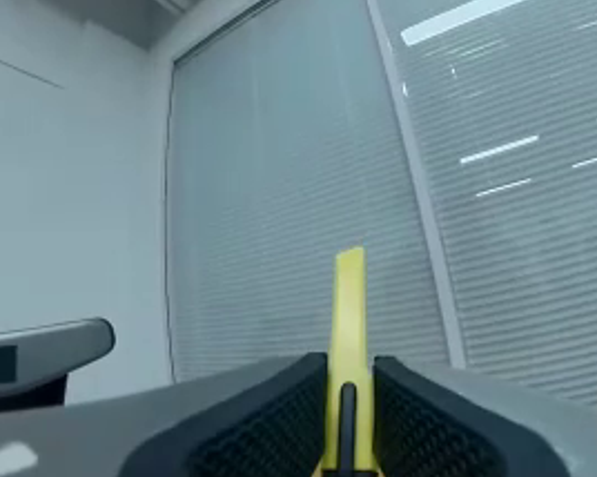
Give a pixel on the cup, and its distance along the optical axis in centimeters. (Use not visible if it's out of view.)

not visible

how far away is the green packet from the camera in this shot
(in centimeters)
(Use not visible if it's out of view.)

not visible

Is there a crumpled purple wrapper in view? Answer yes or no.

No

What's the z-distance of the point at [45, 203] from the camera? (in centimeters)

The distance from the camera to the point at [45, 203] is 122 cm.

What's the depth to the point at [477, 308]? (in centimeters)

The point at [477, 308] is at a depth of 68 cm.

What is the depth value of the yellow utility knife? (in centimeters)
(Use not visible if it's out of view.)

The scene depth at the yellow utility knife is 11 cm.

